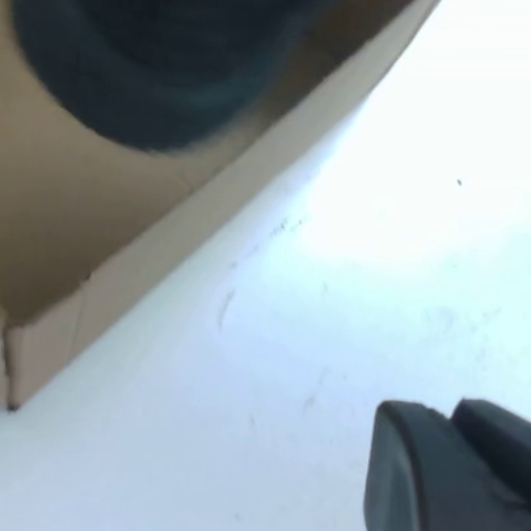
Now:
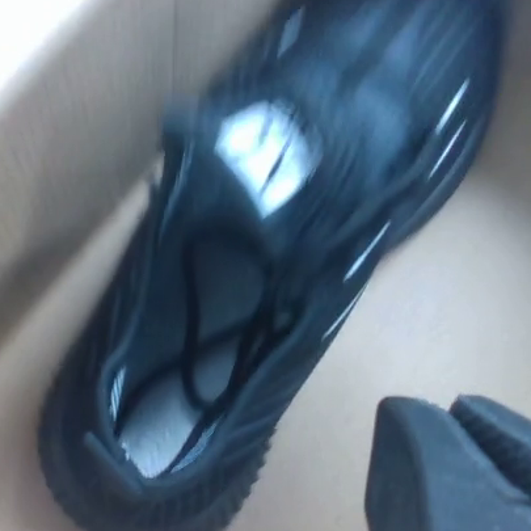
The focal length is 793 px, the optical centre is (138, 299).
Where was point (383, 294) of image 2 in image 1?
[205, 160]
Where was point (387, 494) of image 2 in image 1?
on the gripper
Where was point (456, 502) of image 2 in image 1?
on the gripper
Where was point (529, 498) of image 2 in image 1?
on the gripper
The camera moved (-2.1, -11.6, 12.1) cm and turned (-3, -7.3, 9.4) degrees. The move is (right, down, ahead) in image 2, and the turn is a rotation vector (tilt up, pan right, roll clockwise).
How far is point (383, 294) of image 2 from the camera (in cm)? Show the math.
Same point in image 1: (205, 160)
Lens distortion: small
With the camera's turn undone = (205, 160) rotated by (3, 7.3, -9.4) degrees = (281, 96)
Parallax in y = 96 - 294 = -198 px
Pixels from centre = 96 - 299 = -203 px
Depth = (focal length * move down - pixels from centre * move ahead) / parallax = (793 * (-11.6) - (-203) * 12.1) / (-198) = (-9198.8 - (-2456.3)) / (-198) = -6742.5 / (-198) = 34.1 cm
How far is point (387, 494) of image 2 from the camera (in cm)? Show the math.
Same point in image 1: it moves with the camera, so can't triangulate
Estimated depth: about 10.5 cm
